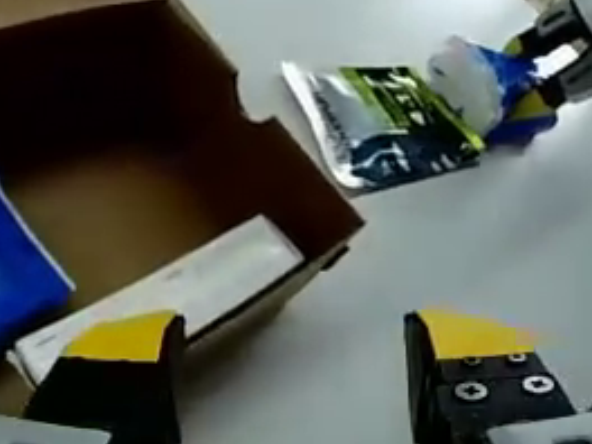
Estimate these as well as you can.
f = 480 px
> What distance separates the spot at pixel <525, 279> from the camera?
33.9 centimeters
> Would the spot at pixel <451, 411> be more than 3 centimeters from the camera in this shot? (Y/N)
Y
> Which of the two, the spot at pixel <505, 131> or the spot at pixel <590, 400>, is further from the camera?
the spot at pixel <505, 131>
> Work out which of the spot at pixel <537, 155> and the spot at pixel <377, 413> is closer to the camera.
the spot at pixel <377, 413>
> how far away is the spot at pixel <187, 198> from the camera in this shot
26.0 centimeters
